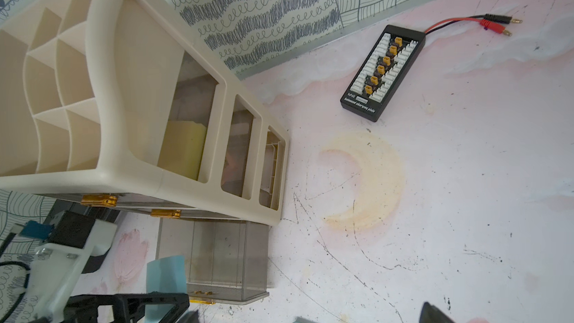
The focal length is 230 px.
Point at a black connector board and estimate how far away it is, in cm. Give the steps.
Pixel: (399, 44)
Opposite edges: (356, 113), (409, 29)
Apparent span = √((409 − 356)² + (113 − 29)²) = 99 px
Actual span ≈ 14.8 cm
Distance = focal length × actual span / apparent span = 230 × 14.8 / 99 = 34.4 cm
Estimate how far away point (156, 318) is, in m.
0.256
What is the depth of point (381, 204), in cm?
33.2
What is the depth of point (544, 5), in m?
0.312
